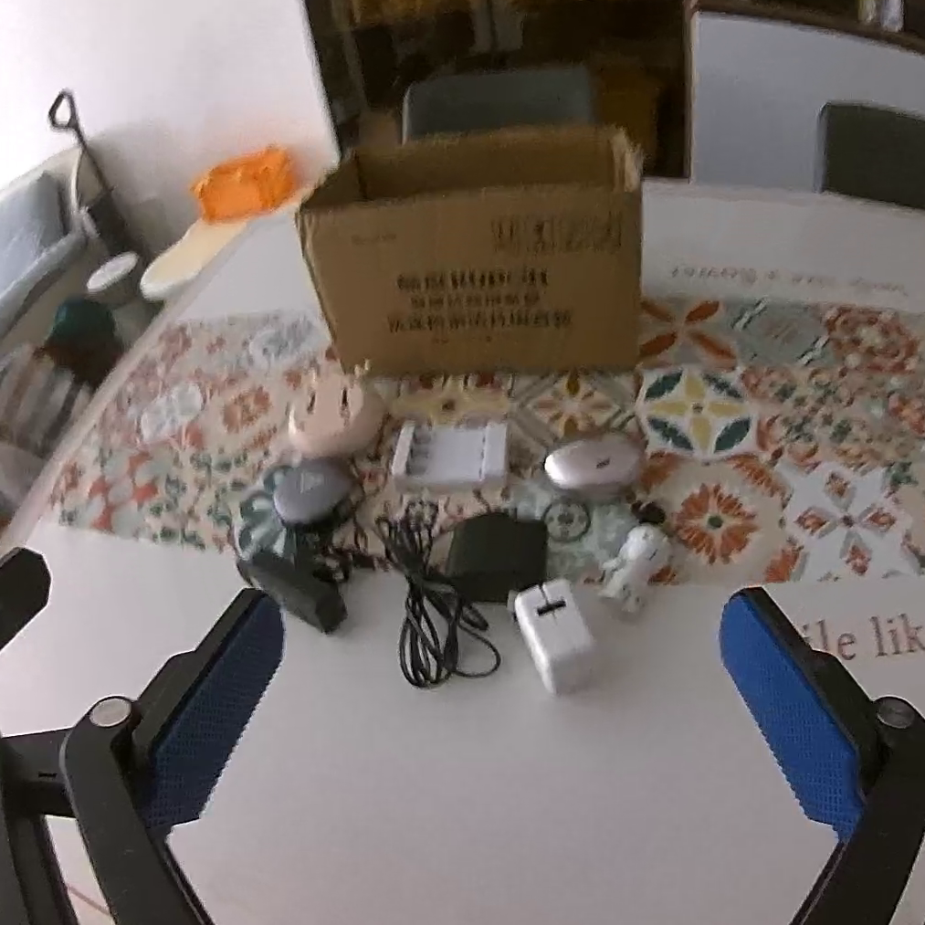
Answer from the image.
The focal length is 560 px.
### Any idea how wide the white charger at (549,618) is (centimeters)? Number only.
2.8

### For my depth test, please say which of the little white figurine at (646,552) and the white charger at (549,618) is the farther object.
little white figurine

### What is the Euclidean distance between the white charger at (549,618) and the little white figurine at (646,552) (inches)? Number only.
2.8

